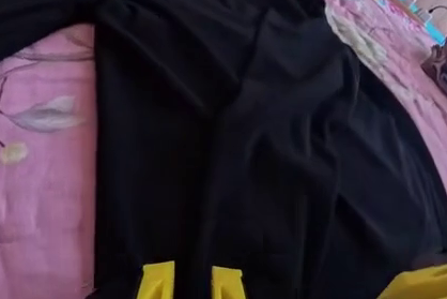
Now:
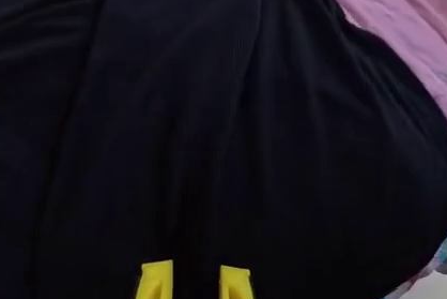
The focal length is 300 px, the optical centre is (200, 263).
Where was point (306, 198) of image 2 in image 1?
[376, 243]
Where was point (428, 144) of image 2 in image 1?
[441, 241]
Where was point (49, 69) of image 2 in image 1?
[246, 64]
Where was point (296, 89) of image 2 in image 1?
[387, 173]
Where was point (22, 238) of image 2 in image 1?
[205, 176]
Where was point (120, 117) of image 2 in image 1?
[294, 132]
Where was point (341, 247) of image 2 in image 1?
[383, 283]
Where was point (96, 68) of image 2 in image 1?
[281, 87]
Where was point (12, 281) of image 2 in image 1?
[186, 204]
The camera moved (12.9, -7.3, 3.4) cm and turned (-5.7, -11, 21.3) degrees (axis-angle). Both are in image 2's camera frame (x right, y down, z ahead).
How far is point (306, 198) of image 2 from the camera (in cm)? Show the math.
In image 1: (376, 243)
Lens distortion: too large to triangulate
Depth by eye ≈ 19.3 cm
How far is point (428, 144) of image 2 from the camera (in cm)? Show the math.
In image 1: (441, 241)
Lens distortion: too large to triangulate
Depth by eye ≈ 20.8 cm
